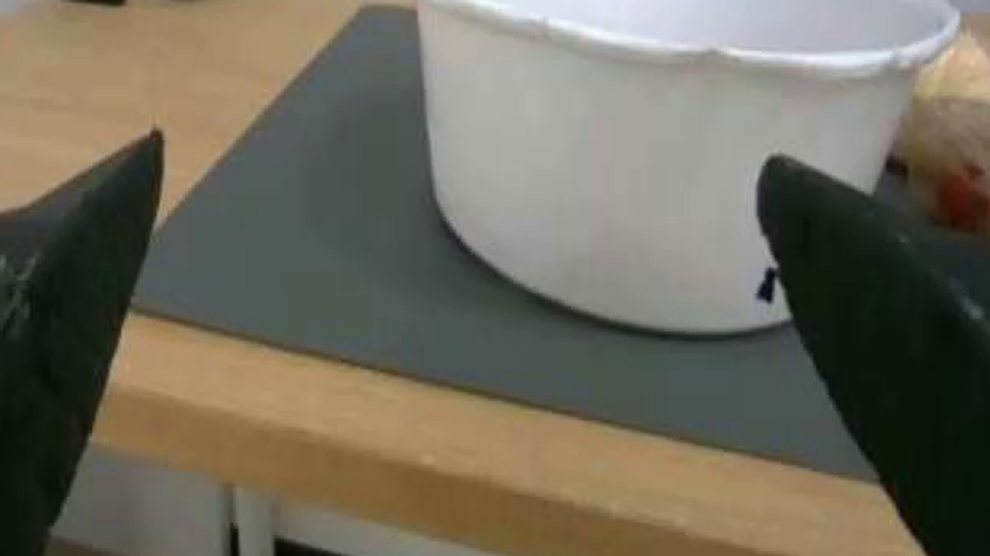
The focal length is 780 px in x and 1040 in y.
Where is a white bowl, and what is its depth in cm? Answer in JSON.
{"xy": [624, 61], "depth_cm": 25.9}
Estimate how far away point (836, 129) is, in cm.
26.7
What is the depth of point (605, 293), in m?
0.302
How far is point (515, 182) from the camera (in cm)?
30.0
